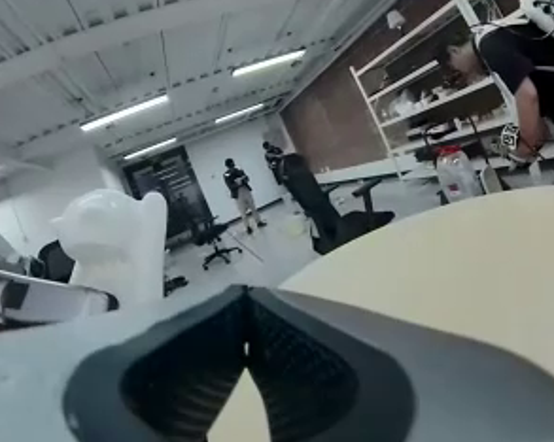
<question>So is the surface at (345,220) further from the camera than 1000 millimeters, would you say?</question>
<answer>yes</answer>
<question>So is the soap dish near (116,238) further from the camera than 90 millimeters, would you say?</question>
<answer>yes</answer>
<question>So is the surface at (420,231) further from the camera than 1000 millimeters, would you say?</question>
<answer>no</answer>
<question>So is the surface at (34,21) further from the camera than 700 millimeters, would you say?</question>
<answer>yes</answer>
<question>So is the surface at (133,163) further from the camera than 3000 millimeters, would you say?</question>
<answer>yes</answer>
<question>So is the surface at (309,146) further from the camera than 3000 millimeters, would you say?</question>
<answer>yes</answer>
